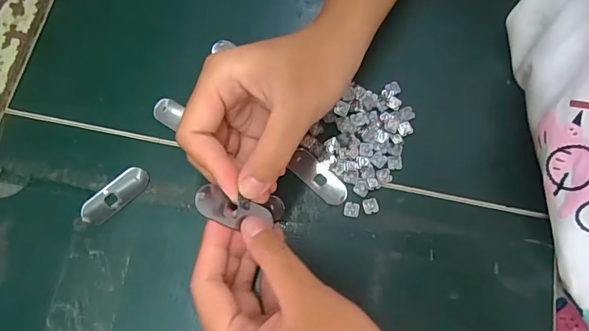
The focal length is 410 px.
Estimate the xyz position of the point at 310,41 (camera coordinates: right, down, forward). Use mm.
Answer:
(9, -71, 236)

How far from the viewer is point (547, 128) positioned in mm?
267

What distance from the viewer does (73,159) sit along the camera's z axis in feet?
0.96

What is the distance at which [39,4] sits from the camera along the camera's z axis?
327mm

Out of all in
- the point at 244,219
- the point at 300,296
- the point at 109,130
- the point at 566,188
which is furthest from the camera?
the point at 109,130

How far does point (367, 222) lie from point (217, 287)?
120 mm

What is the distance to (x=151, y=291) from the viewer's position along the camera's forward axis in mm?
269

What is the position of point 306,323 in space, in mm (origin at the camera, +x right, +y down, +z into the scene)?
(6, 74, 194)

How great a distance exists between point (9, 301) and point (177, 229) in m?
0.11

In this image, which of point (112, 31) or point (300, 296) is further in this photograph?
point (112, 31)

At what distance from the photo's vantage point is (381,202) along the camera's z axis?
0.950 ft

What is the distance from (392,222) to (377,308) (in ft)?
0.19

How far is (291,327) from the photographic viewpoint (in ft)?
0.63

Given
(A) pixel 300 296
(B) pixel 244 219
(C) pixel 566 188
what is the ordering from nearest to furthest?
(A) pixel 300 296 < (B) pixel 244 219 < (C) pixel 566 188

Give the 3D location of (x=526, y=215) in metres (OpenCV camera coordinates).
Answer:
(0.163, 0.035, 0.292)

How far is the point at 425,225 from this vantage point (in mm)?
287

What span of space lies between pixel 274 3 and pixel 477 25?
16.4 centimetres

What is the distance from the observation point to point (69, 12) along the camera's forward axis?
0.33 metres

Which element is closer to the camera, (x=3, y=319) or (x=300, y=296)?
(x=300, y=296)

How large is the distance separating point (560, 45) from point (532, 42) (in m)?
0.03

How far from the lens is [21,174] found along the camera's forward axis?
0.29 metres

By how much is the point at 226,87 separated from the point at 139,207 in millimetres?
121
